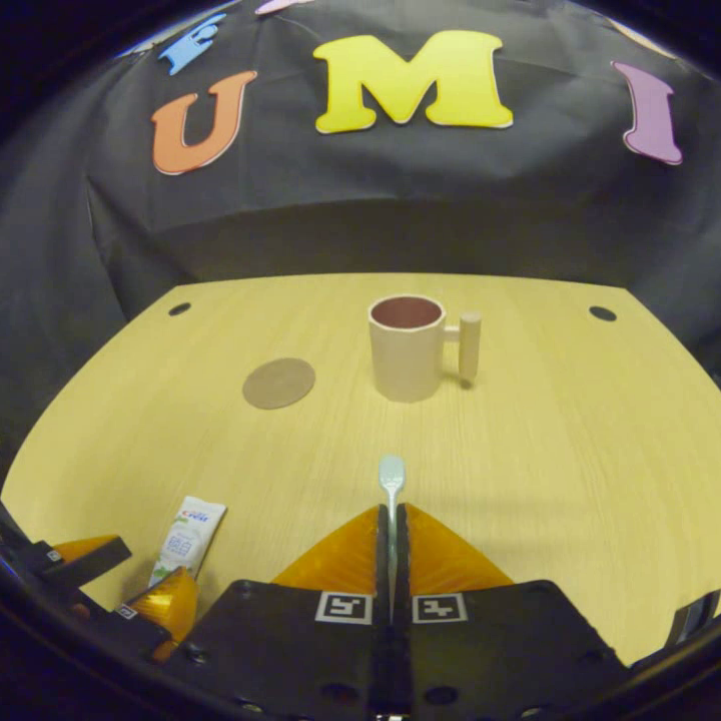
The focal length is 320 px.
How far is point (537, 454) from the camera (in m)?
0.27
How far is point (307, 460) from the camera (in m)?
0.27
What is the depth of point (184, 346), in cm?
42.9
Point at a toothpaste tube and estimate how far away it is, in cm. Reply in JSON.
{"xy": [200, 514], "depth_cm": 20.8}
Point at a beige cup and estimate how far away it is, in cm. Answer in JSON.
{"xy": [410, 333], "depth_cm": 27.3}
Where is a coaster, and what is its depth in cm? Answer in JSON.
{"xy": [276, 387], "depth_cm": 35.1}
